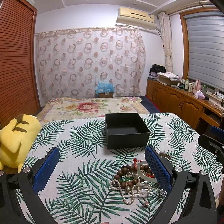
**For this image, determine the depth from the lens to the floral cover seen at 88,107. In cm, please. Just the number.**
126.4

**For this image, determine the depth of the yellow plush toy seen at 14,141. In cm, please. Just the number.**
34.0

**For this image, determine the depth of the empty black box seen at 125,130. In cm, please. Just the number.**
39.5

